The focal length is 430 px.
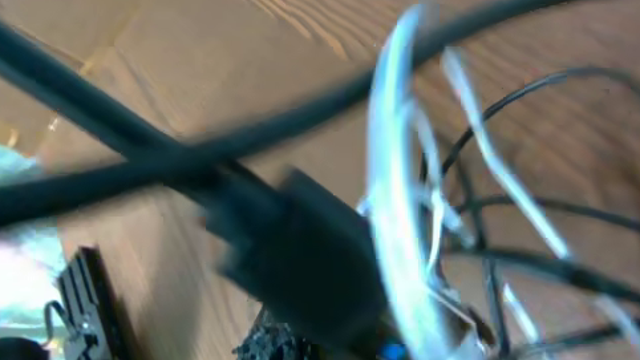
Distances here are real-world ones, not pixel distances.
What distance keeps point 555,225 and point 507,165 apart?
5.0 centimetres

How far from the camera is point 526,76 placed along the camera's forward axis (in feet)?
1.064

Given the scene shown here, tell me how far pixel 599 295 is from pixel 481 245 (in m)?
0.069

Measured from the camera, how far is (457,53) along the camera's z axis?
14.14 inches

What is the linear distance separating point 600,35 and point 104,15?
74.4cm

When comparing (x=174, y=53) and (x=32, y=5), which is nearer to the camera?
(x=174, y=53)

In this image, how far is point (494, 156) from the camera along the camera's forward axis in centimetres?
31.8

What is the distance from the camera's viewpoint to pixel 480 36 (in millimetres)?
354

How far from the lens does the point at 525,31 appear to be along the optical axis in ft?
1.100

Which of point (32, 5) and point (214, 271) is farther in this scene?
point (32, 5)

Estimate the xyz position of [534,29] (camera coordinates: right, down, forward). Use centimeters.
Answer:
(16.2, -11.4, 33.2)

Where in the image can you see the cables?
[393,172]

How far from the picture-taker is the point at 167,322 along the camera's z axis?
1.458 feet

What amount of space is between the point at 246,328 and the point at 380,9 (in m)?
0.327

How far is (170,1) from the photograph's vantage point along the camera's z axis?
66.5 centimetres

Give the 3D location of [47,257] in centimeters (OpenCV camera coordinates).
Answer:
(-62.2, 17.6, 94.2)

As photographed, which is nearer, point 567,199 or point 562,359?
point 562,359

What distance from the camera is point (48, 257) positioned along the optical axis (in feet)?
3.098
